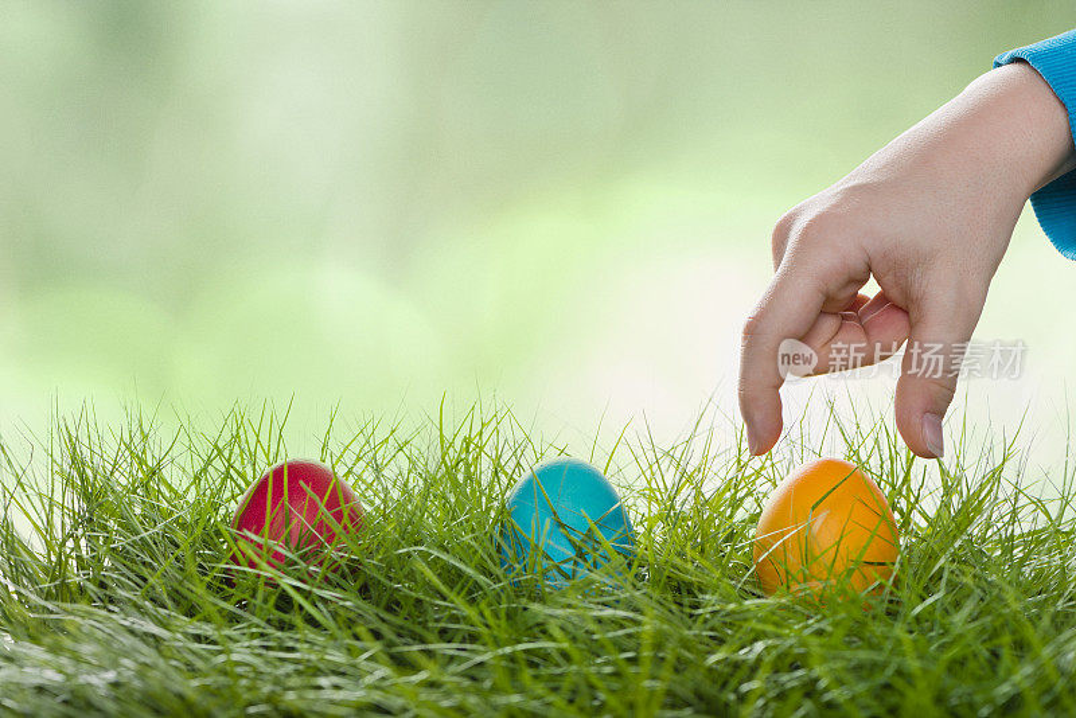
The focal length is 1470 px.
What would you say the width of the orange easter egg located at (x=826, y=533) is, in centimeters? Best guess: 4.5 centimeters.
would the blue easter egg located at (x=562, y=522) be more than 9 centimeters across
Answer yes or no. No
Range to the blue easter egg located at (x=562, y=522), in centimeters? Looks like 47.2 centimeters.
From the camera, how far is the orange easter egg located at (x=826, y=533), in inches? Roughly 18.1 inches from the viewpoint.
